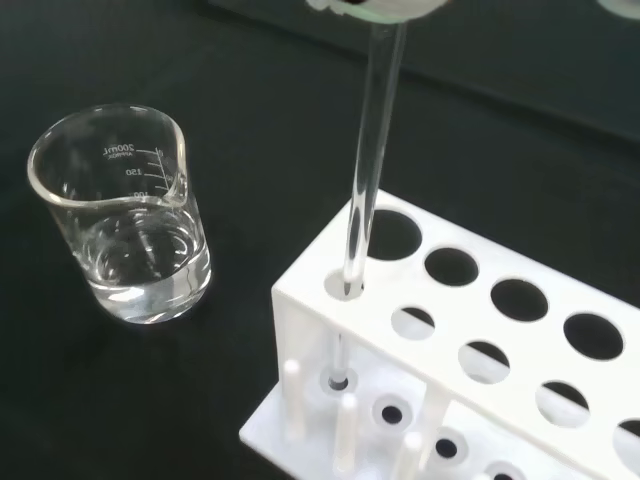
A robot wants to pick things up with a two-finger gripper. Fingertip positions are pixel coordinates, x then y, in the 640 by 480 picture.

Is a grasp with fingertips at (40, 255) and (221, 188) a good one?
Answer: Yes

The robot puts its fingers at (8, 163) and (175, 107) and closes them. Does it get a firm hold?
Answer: No

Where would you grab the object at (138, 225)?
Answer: [[22, 224], [213, 167]]

